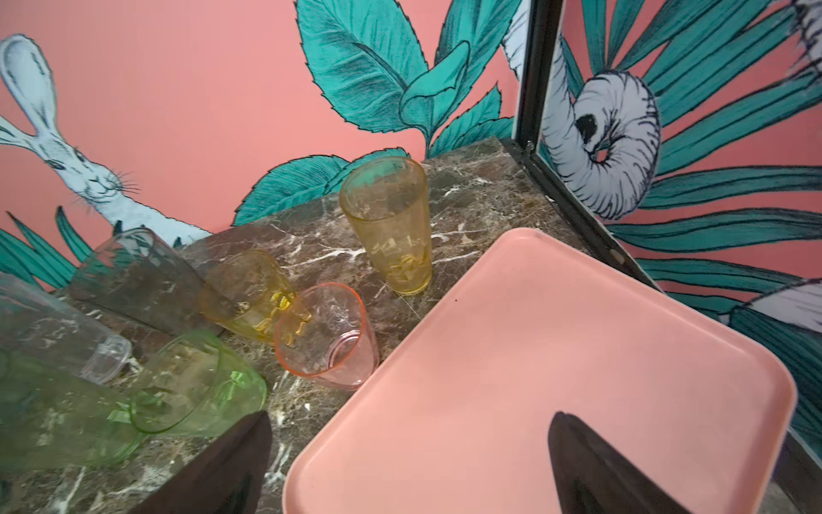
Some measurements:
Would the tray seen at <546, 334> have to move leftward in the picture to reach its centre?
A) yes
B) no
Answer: A) yes
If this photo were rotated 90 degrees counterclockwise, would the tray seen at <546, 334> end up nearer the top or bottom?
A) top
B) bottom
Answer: A) top
